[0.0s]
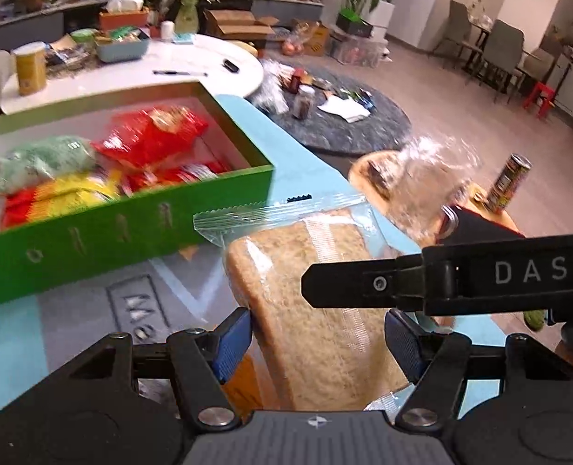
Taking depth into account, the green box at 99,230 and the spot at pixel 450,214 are 424 mm apart.
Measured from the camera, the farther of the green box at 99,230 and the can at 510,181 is the can.
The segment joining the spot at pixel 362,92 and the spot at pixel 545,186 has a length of 1832 mm.
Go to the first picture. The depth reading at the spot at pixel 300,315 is 143 mm.
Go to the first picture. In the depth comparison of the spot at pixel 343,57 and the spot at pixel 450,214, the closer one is the spot at pixel 450,214.
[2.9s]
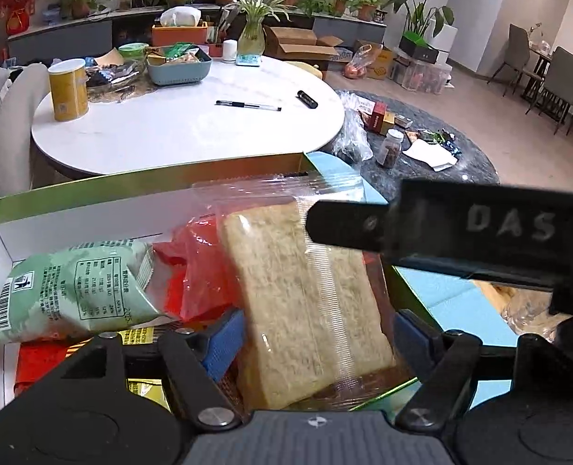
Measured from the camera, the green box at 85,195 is 226 mm away.
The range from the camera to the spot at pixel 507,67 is 3348 mm.
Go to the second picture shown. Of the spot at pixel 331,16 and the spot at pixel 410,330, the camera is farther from the spot at pixel 331,16.
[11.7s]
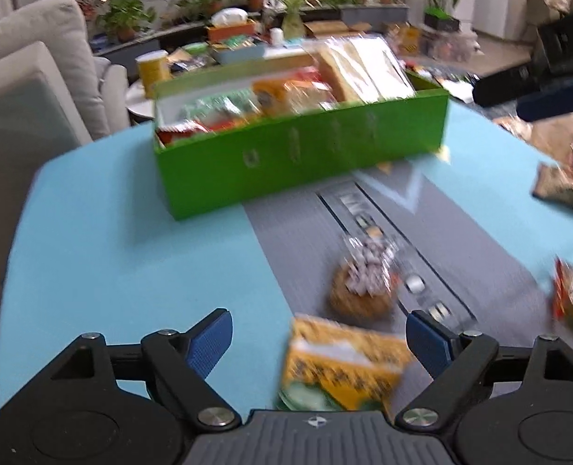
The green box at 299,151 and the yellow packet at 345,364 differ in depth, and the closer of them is the yellow packet.
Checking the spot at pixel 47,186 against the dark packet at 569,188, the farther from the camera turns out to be the spot at pixel 47,186.
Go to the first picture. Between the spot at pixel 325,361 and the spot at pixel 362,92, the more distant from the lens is the spot at pixel 362,92.
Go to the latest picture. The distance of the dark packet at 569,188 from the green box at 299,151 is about 256 mm.
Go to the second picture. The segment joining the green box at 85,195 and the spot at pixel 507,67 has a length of 4709 mm.
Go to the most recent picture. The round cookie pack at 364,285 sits 189 mm from the camera.
